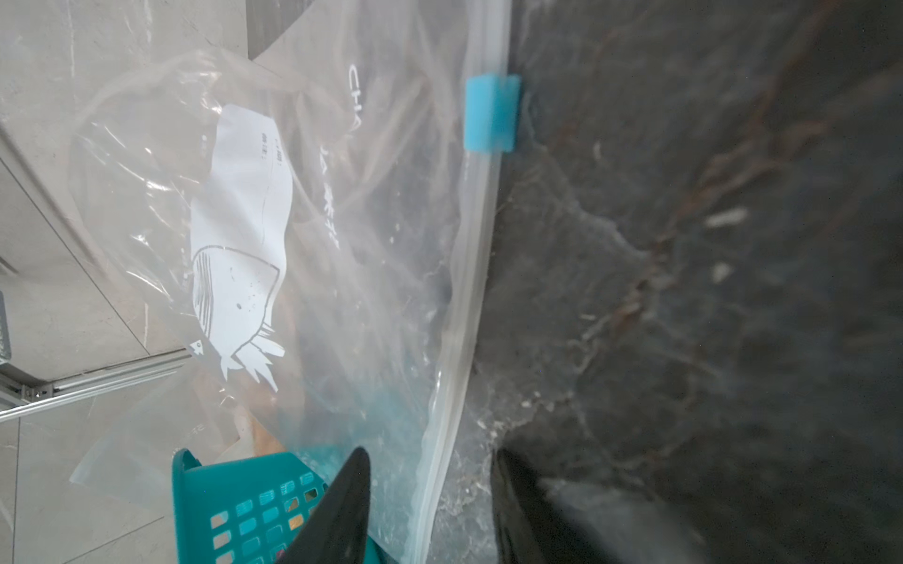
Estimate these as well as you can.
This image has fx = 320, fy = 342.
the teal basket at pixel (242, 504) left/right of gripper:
Left
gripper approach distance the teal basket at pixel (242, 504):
6.0cm
